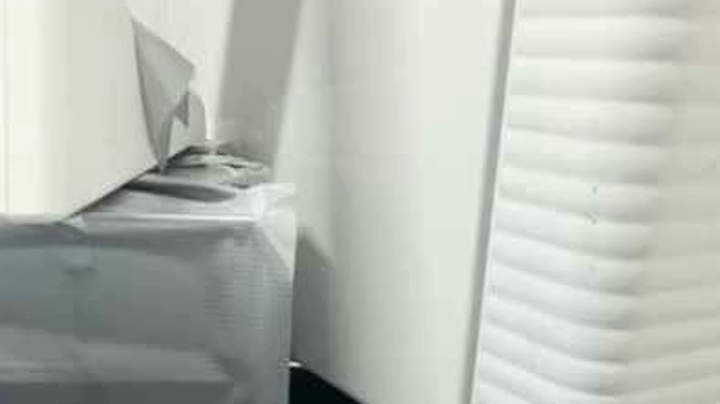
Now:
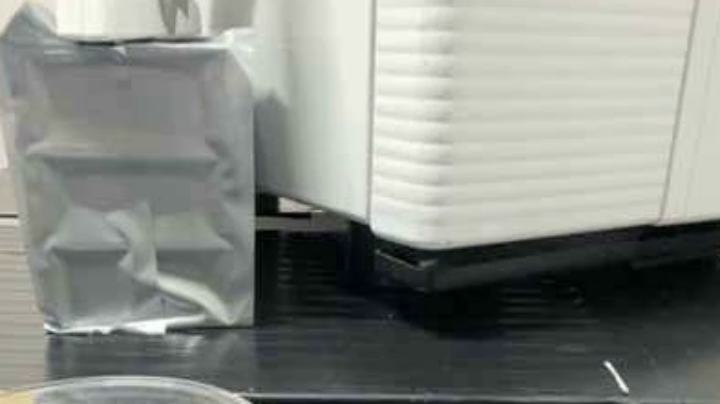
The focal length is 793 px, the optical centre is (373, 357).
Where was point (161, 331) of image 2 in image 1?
out of view
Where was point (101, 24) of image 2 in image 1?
[43, 202]
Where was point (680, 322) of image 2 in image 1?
out of view
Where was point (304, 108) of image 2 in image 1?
[356, 263]
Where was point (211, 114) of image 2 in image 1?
[222, 318]
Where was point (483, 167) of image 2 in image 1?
out of view
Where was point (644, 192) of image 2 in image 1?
out of view
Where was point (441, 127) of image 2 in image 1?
[609, 368]
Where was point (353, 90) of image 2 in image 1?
[444, 272]
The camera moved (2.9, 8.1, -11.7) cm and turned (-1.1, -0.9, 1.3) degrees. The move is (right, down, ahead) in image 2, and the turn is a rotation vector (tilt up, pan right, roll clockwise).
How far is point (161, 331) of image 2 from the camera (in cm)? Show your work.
In image 1: out of view, so can't triangulate
Depth by eye ≈ 33.3 cm
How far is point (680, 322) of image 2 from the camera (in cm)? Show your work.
In image 1: out of view, so can't triangulate
Depth by eye ≈ 34.3 cm
